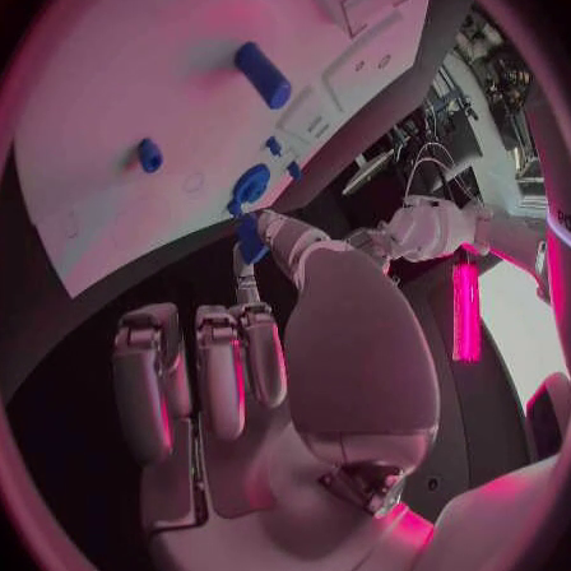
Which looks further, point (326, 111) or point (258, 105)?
point (326, 111)

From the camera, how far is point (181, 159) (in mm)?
115

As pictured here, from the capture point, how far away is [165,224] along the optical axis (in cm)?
16.5

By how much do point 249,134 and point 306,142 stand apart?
12.4 cm

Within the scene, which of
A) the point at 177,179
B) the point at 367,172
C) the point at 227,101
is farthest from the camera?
the point at 367,172

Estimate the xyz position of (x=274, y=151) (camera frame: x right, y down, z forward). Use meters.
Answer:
(-0.013, -0.130, 0.184)

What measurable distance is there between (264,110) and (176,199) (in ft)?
0.372

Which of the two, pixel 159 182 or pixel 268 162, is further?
pixel 268 162

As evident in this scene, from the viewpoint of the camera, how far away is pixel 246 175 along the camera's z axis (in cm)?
20.8

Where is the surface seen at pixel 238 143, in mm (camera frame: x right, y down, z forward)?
(-48, -118, 152)

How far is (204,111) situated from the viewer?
92mm

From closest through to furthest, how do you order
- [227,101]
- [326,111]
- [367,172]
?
[227,101] → [326,111] → [367,172]

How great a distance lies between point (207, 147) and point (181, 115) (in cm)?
4.4

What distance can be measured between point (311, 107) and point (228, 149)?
0.343ft

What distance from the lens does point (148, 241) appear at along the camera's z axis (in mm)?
159

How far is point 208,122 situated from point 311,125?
0.480 feet

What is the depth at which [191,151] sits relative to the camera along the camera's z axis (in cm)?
11.6

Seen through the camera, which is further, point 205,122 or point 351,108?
point 351,108

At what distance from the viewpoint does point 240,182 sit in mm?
211

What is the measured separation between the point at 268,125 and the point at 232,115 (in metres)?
0.055

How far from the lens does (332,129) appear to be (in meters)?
0.242

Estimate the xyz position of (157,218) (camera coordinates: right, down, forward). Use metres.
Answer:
(-0.134, -0.057, 0.146)

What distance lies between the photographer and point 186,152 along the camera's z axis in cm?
11.3
